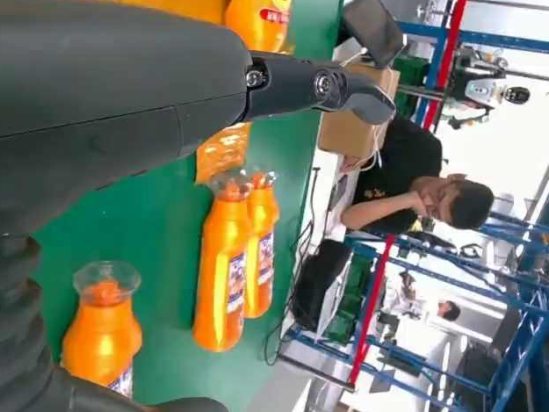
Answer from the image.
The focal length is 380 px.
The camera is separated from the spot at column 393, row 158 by 125.9 centimeters.
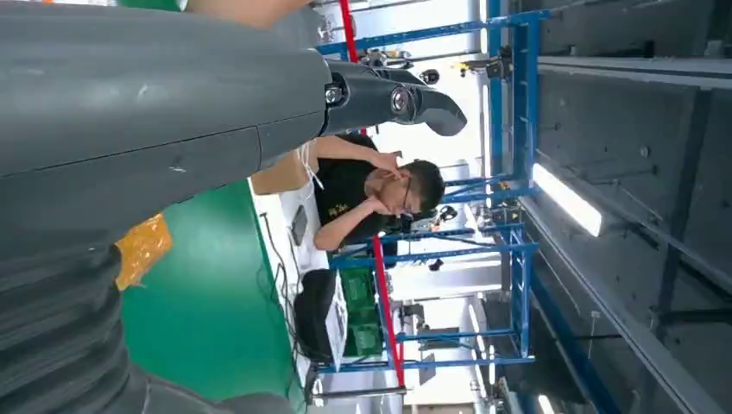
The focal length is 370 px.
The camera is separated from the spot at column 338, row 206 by 137.1 centimeters.
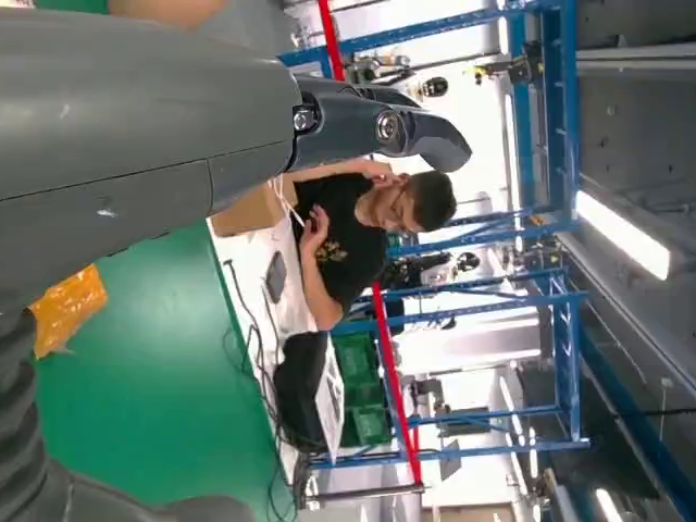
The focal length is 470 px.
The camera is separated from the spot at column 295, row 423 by 98.3 centimeters.
